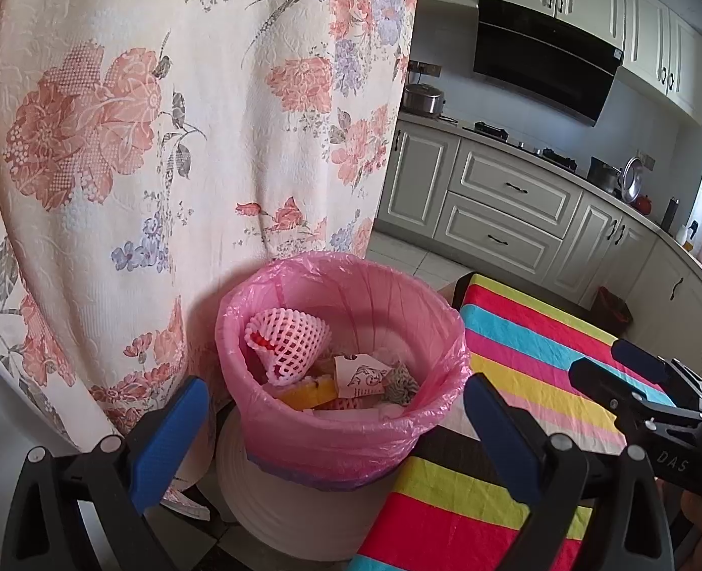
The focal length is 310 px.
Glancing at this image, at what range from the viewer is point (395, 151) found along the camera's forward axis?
1.686 meters

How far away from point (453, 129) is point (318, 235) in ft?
4.732

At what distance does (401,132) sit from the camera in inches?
63.42

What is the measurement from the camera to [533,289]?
1675mm

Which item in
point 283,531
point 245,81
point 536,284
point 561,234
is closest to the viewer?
point 245,81

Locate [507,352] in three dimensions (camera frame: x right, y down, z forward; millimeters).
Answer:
(227, 95, 401)

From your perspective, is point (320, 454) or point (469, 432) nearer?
point (320, 454)

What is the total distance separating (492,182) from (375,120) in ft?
4.271

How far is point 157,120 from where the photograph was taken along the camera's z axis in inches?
5.93

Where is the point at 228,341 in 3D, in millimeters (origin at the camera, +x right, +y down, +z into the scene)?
(-104, 48, 248)

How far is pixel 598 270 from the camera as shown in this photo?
1.400m

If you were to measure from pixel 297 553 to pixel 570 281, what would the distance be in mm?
1892

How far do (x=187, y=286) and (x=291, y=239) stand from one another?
0.498 feet

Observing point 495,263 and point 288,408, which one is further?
point 495,263

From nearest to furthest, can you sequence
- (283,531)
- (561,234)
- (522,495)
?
1. (522,495)
2. (283,531)
3. (561,234)

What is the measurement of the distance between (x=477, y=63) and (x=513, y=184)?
88.3 cm

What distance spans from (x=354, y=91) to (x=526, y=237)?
1.543 metres

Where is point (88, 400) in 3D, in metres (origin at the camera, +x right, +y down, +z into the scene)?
(-0.194, 0.085, 0.158)

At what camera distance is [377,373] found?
334 mm

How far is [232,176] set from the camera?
0.279m

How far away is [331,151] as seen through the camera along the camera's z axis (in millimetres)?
418

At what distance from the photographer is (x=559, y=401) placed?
334mm

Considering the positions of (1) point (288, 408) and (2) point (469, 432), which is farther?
(2) point (469, 432)
